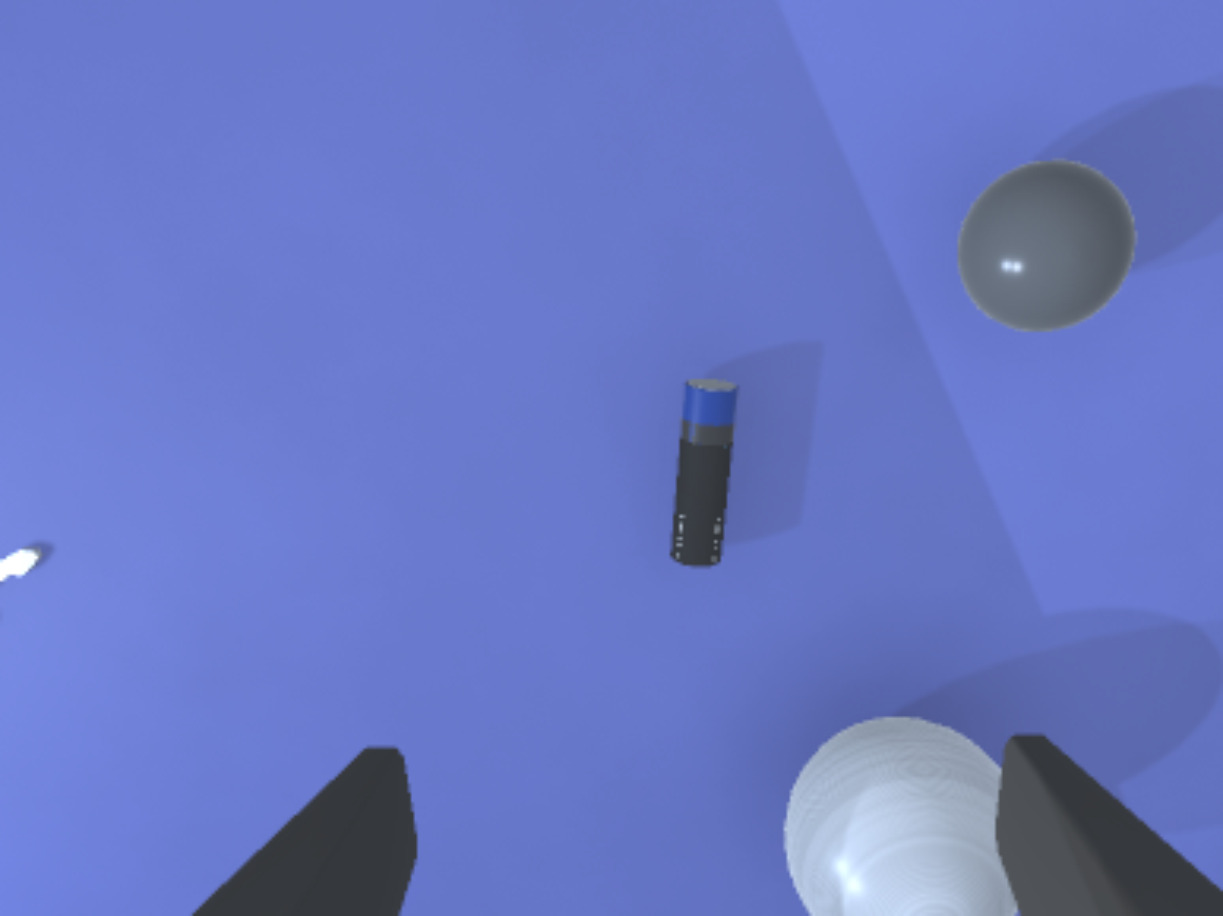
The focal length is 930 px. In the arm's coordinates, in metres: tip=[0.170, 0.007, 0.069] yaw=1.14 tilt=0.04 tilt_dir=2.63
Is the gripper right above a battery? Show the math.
Battery: at (703, 472)
Going straight down, the gripper lands at: (694, 444)
Gap right in the image ≈ 0.002 m
Gap up in the image ≈ -0.008 m
Image right, in the arm's axes = (cos(yaw), sin(yaw)) = (cos(1.14), sin(1.14)) = (0.418, 0.909)
Image up, in the arm's axes = (-sin(yaw), cos(yaw)) = (-0.909, 0.418)
Move = gap right × image right + gap up × image up = 0.002 × (0.418, 0.909) + (-0.008) × (-0.909, 0.418) = (0.008, -0.002) m
Goal = tip + move = (0.170, 0.007) + (0.008, -0.002) = (0.178, 0.005) m
Length of the move = √(0.008² + (-0.002)²) = 0.008 m
Lined up (within 0.02 m)? 0.008 < 0.02, so yes
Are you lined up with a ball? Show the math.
Ball: at (1047, 244)
Going straight down, the gripper lands at: (694, 444)
Gap right in the image ≈ 0.079 m
Gap up in the image ≈ 0.051 m
Image right, in the arm's axes = (cos(yaw), sin(yaw)) = (cos(1.14), sin(1.14)) = (0.418, 0.909)
Image up, in the arm's axes = (-sin(yaw), cos(yaw)) = (-0.909, 0.418)
Move = gap right × image right + gap up × image up = 0.079 × (0.418, 0.909) + 0.051 × (-0.909, 0.418) = (-0.013, 0.093) m
Goal = tip + move = (0.170, 0.007) + (-0.013, 0.093) = (0.157, 0.100) m
Length of the move = √((-0.013)² + 0.093²) = 0.094 m
Lined up (within 0.02 m)? 0.094 ≥ 0.02, so no
